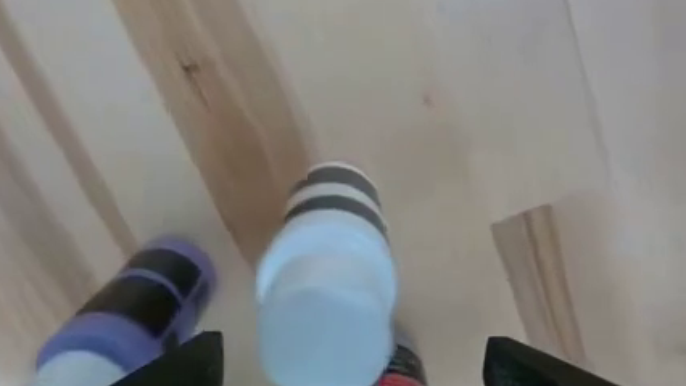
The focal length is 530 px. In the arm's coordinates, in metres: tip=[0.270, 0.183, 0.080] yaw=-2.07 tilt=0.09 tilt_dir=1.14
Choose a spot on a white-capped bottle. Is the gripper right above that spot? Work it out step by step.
White-capped bottle: at (326, 304)
Spot straight below the gripper: (360, 354)
Offset right in the image ≈ -0.008 m
Offset up in the image ≈ 0.014 m
Image right, in the arm's axes = (cos(yaw), sin(yaw)) = (cos(-2.07), sin(-2.07)) = (-0.479, -0.878)
Image up, in the arm's axes = (-sin(yaw), cos(yaw)) = (0.878, -0.479)
Move = offset right × image right + offset up × image up = -0.008 × (-0.479, -0.878) + 0.014 × (0.878, -0.479) = (0.016, 0.000) m
Goal = tip + move = (0.270, 0.183) + (0.016, 0.000) = (0.286, 0.183) m
Length of the move = √(0.016² + 0.000²) = 0.016 m
Lined up (within 0.02 m)? 0.016 < 0.02, so yes
